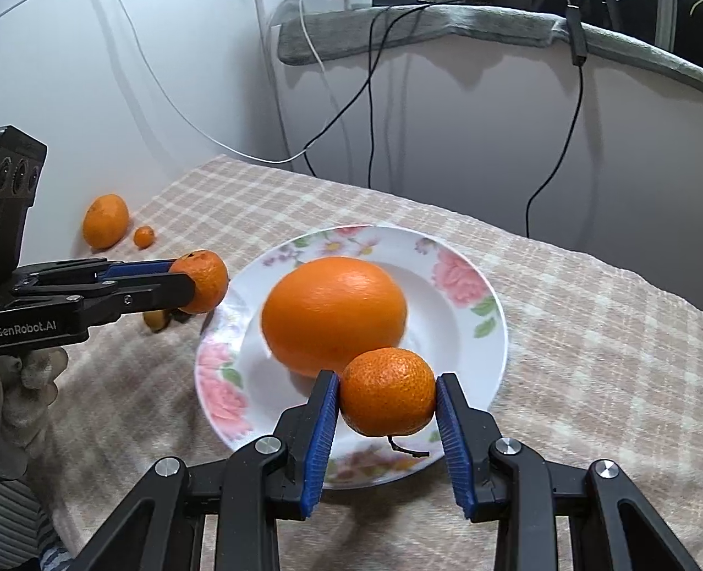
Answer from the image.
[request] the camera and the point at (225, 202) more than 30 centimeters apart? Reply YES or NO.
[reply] YES
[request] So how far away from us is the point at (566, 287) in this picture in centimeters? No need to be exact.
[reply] 22 centimeters
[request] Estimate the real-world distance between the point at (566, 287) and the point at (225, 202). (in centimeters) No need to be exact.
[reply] 36 centimeters
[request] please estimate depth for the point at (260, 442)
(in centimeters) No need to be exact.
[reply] 8 centimeters
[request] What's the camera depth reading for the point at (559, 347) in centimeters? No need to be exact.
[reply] 19 centimeters
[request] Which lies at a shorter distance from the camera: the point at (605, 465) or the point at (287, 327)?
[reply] the point at (605, 465)
